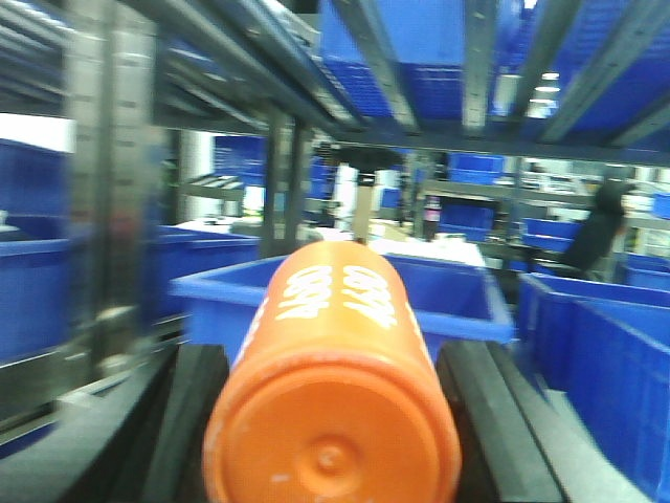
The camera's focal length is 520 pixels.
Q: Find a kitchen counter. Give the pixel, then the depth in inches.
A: I don't see any kitchen counter in this image.
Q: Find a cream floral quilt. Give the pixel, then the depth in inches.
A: I can't find the cream floral quilt in this picture.
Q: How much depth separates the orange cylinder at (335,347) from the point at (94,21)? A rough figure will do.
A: ~21 in
